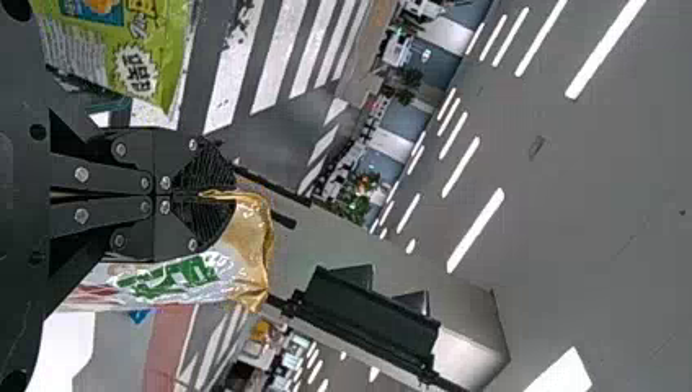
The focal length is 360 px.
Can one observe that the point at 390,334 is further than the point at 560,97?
No

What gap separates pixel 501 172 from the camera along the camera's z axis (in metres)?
4.385

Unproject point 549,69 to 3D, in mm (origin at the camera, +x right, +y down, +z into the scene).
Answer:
(2590, -1597, 4482)

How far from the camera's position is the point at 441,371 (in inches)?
104.64

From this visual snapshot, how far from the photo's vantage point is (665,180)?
196.2 cm

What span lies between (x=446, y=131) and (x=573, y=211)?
747.4 centimetres

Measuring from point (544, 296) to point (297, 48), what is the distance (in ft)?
10.187

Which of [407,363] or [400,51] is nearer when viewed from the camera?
[407,363]

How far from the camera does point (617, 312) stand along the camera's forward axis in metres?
1.852

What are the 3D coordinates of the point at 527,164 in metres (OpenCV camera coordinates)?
(1.948, -0.325, 3.778)

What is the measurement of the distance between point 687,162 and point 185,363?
5.970 meters

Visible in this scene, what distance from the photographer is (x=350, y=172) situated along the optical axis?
10969 millimetres

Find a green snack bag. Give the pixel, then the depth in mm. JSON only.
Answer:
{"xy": [150, 48], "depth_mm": 334}

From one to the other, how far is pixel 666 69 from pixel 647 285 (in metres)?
1.584

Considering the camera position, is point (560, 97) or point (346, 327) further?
point (560, 97)

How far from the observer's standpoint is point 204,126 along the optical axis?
2.543 metres

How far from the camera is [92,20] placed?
0.310 meters

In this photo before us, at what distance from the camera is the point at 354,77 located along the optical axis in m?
6.747
